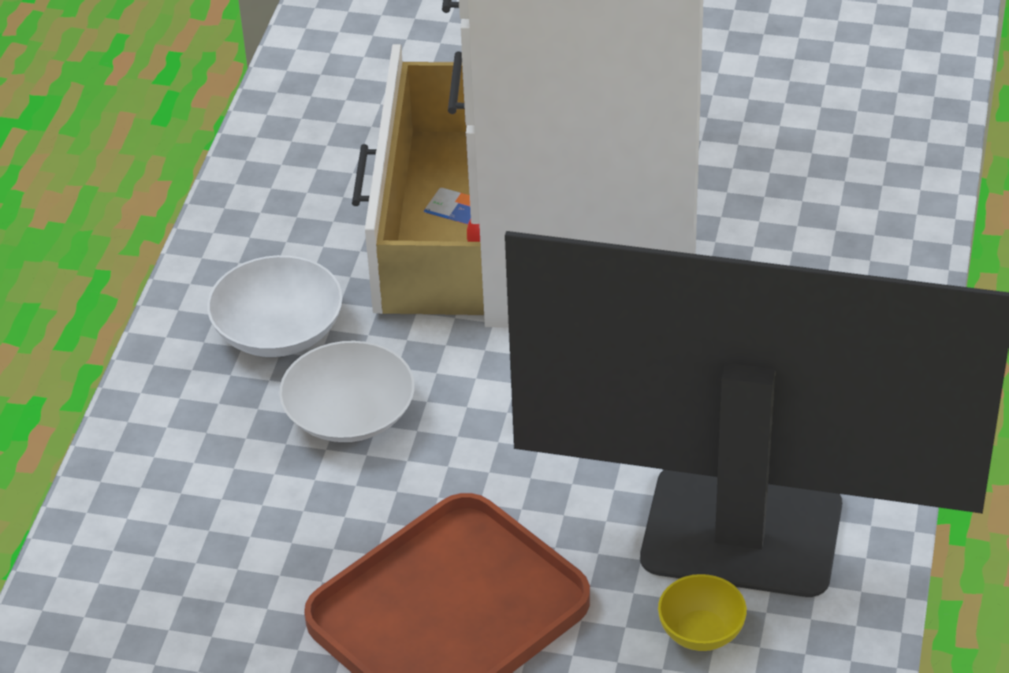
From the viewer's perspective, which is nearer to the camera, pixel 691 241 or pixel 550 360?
pixel 550 360

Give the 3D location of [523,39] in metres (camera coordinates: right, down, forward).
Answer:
(0.022, -0.339, 2.786)

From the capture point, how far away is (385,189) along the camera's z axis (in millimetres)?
3114

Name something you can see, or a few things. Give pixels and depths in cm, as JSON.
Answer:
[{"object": "bowl", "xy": [701, 611], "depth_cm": 275.8}, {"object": "monitor", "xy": [753, 395], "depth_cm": 264.3}]

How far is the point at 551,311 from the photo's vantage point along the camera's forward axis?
2.659 meters

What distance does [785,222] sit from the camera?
323.4cm

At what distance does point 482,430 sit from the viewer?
2978mm

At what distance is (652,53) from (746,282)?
0.358 metres

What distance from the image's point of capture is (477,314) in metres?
3.114

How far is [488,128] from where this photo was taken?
288.1 cm

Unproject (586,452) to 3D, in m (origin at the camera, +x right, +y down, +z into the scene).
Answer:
(0.094, 0.134, 2.804)

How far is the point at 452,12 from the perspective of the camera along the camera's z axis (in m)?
3.591

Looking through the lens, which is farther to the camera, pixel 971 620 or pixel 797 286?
pixel 971 620

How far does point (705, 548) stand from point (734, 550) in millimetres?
33

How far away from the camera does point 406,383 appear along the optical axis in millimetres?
2995

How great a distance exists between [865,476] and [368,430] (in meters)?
0.623

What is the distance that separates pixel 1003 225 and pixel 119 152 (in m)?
1.721

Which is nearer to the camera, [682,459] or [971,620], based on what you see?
[682,459]
